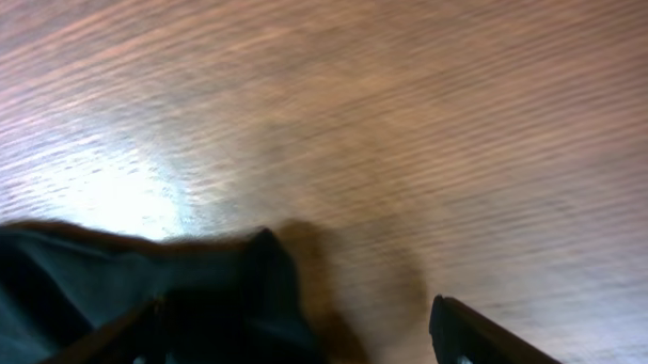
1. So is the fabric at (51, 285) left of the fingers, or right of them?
left
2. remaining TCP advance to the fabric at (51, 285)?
around 31 millimeters
